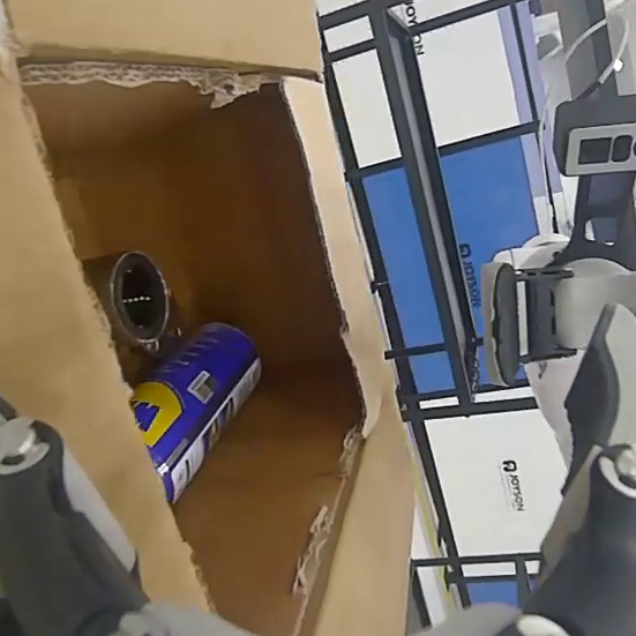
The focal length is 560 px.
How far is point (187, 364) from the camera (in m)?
0.35
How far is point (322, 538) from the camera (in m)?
0.27
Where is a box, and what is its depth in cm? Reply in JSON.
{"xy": [297, 501], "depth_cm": 29.4}
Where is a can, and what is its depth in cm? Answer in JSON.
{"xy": [199, 387], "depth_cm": 34.1}
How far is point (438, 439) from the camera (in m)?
3.28
